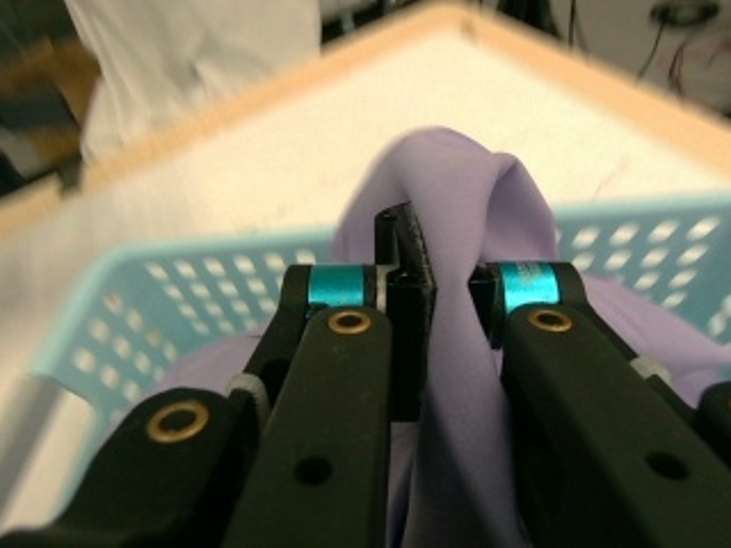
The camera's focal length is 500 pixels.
Q1. Which one's further back, point (x=238, y=83) or point (x=620, y=393)?
A1. Point (x=238, y=83).

Q2. Quick one: depth of point (x=478, y=403)?
A2. 7.9cm.

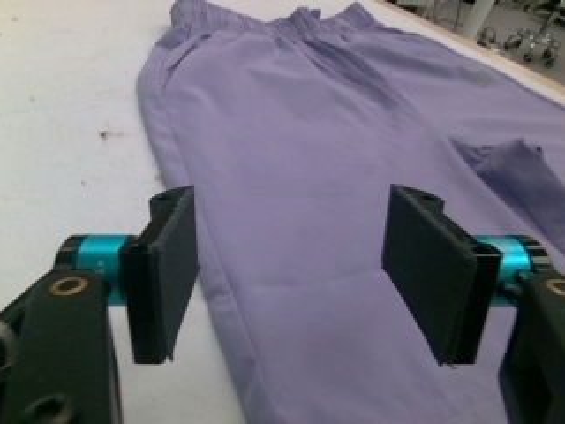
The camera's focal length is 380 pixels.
Q3. Which one's further back, point (x=309, y=260) or point (x=482, y=98)?
A3. Point (x=482, y=98).

Q4. Quick one: depth of point (x=398, y=175)?
A4. 25.6cm.

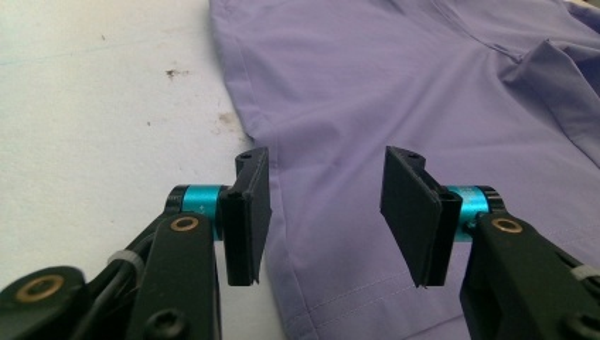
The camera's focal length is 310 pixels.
Q5. Which one's further back, point (x=276, y=101) or point (x=61, y=167)?
A5. Point (x=276, y=101).

Q6. Quick one: depth of point (x=541, y=176)?
A6. 17.6cm.

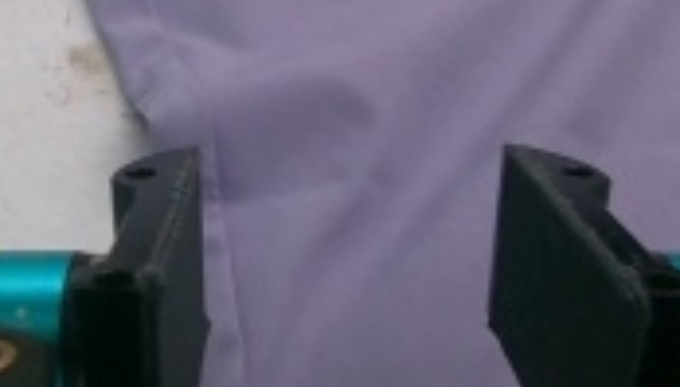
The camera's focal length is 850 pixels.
Q7. Which one's further back, point (x=95, y=287) or point (x=228, y=361)?
A7. Point (x=228, y=361).

Q8. Quick one: depth of point (x=173, y=377)?
A8. 8.2cm.

